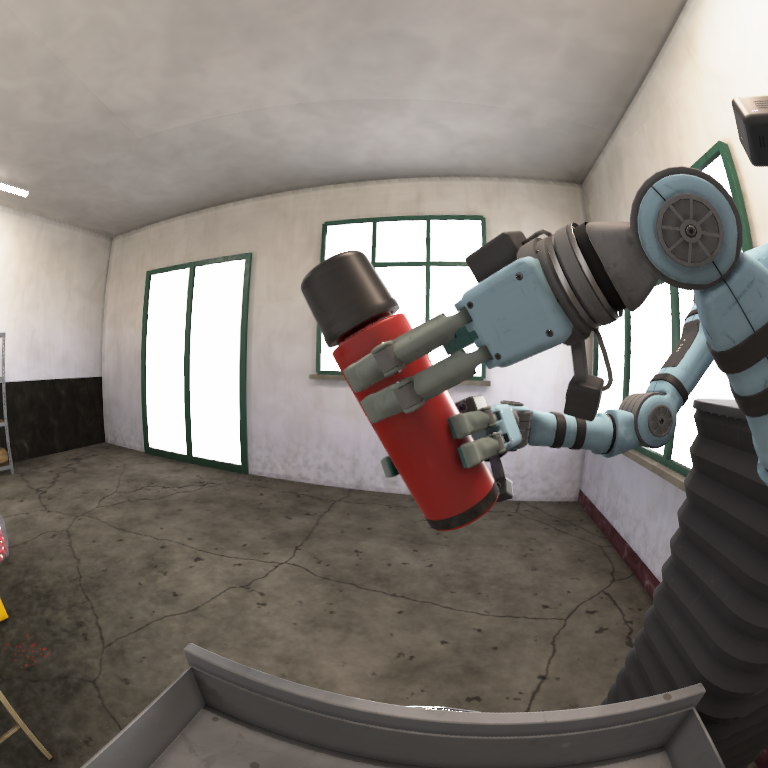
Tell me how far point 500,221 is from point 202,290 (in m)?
3.183

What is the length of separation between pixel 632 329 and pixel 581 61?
5.726 feet

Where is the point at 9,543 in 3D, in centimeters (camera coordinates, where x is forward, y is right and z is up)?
(131.4, -250.0, -106.5)

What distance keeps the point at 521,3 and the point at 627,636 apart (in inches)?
120.14

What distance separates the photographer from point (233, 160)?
2.615 meters

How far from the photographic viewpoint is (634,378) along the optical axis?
200.1 centimetres

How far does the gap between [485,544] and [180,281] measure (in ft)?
13.476

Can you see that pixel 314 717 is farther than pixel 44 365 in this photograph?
No

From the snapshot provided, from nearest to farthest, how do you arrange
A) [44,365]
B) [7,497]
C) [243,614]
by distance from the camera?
[243,614], [7,497], [44,365]

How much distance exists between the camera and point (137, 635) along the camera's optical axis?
3.526 feet

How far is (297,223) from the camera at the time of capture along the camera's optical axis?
3349 millimetres

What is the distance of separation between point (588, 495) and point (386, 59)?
3533mm

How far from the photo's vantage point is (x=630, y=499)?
1.900 metres

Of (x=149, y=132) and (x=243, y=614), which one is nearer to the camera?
(x=243, y=614)

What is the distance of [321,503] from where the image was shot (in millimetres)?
2959

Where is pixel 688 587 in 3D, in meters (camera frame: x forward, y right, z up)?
(0.332, 0.437, -0.292)

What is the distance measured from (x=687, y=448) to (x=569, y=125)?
7.451 feet

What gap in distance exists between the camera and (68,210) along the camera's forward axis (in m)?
2.809

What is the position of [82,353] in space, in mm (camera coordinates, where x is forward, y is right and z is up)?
(3738, -4101, 415)

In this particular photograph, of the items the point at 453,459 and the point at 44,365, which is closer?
the point at 453,459

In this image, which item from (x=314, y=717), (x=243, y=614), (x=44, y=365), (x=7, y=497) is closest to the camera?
(x=314, y=717)

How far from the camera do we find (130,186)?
2703 mm

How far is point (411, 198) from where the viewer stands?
3.100m
